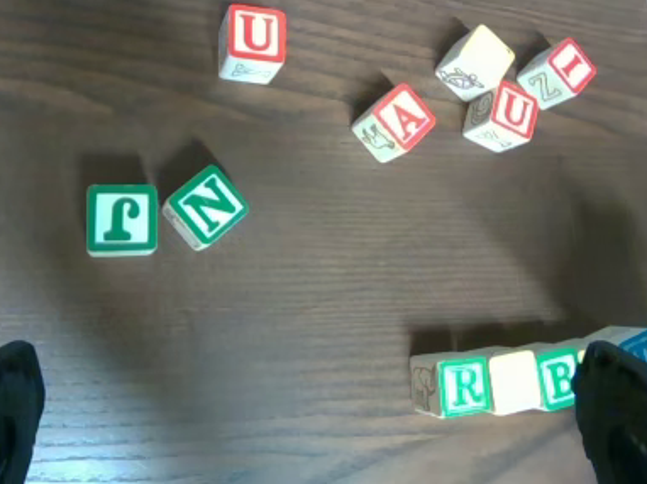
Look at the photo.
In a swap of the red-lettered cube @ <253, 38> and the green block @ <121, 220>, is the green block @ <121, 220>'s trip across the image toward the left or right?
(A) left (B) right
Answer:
B
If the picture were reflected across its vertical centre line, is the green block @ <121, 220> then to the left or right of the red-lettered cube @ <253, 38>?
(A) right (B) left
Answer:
A
